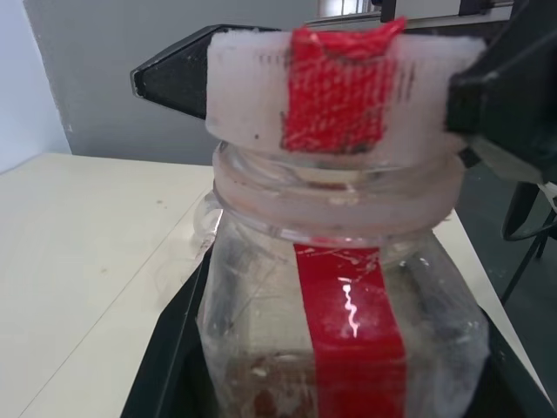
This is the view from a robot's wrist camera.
distant one of the spot at pixel <138, 70>, the spot at pixel <504, 366>:
the spot at pixel <138, 70>
the spot at pixel <16, 24> distance from viewpoint:
65.5 centimeters
closer one (the spot at pixel <107, 305>, the spot at pixel <77, 360>):
the spot at pixel <77, 360>
depth at the spot at pixel <3, 377>:
26.9 centimeters
the spot at pixel <62, 380> distance to camera:
26.6 centimeters
